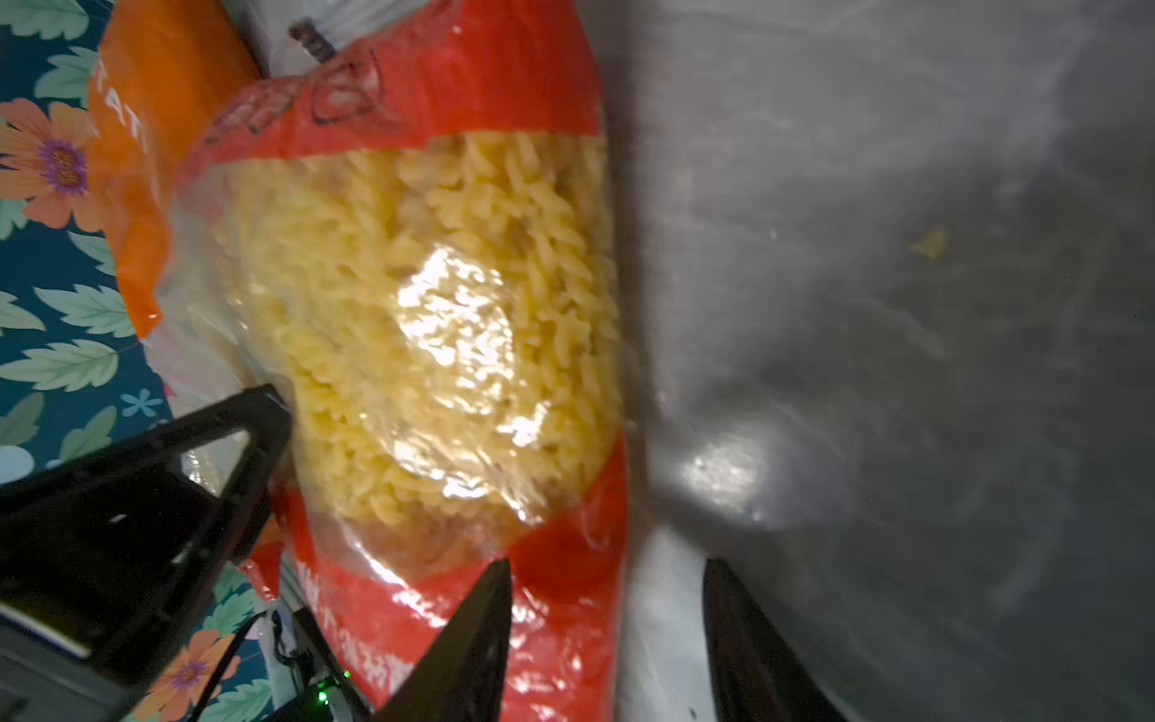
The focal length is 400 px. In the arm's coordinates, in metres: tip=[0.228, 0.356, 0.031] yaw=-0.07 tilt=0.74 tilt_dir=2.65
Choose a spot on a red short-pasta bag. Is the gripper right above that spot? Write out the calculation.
Red short-pasta bag: pixel (394, 224)
Going straight down, the gripper lands at: (599, 578)
Error right in the image ~ -0.031 m
Error up in the image ~ 0.075 m
Image right, in the arm's axes = (cos(yaw), sin(yaw)) = (cos(-0.07), sin(-0.07)) = (0.998, -0.070)
Image up, in the arm's axes = (-sin(yaw), cos(yaw)) = (0.070, 0.998)
Move = error right * image right + error up * image up = -0.031 * (0.998, -0.070) + 0.075 * (0.070, 0.998) = (-0.026, 0.077) m
New position = tip + move = (0.228, 0.356) + (-0.026, 0.077) = (0.202, 0.433) m
Length of the move = sqrt((-0.026)**2 + 0.077**2) = 0.081 m
Lined up (within 0.02 m)? 0.081 >= 0.02, so no
